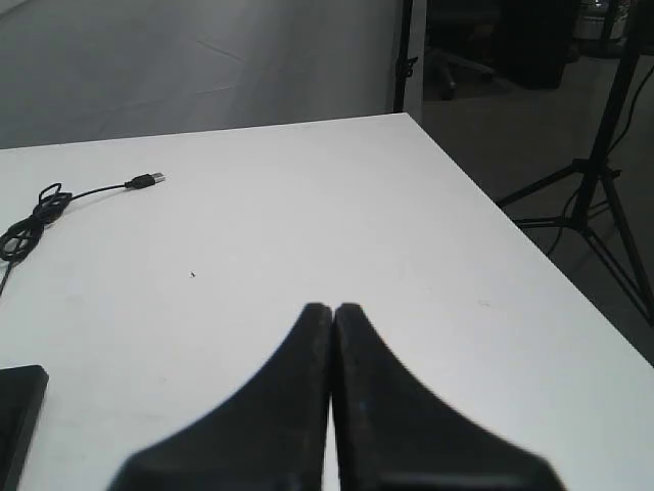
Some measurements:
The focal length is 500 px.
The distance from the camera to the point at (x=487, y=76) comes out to 287.7 cm.
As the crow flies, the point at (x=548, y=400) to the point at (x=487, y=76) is 285.3 cm.
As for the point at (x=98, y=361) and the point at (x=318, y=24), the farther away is the point at (x=318, y=24).
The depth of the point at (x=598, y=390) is 31.0 cm.
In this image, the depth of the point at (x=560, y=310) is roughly 36.8 cm.
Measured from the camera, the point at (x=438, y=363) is 32.8 cm away.
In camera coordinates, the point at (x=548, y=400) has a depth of 30.4 cm.
